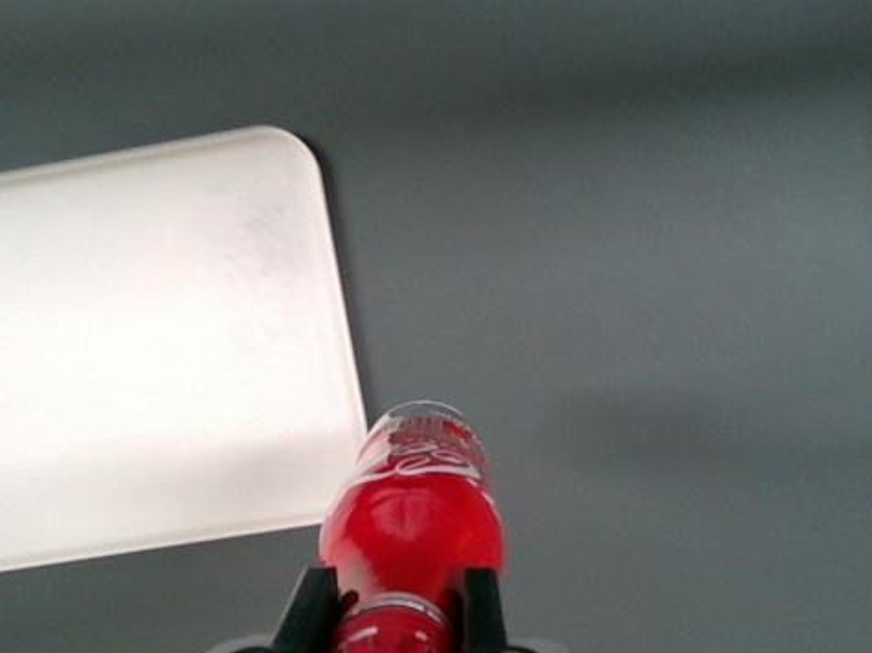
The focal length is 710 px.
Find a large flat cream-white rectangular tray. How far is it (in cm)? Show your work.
Pixel: (78, 347)
Edge pixels: (56, 163), (115, 555)
Apparent size = sqrt((115 - 56)^2 + (555 - 163)^2) = 396 px
Real size: about 27.2 cm
Distance = focal length * real size / apparent size = 710 * 27.2 / 396 = 48.8 cm
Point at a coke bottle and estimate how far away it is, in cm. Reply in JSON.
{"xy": [401, 631], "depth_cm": 13.0}
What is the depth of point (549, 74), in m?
0.457
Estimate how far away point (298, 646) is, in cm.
11.9
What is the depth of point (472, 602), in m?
0.131
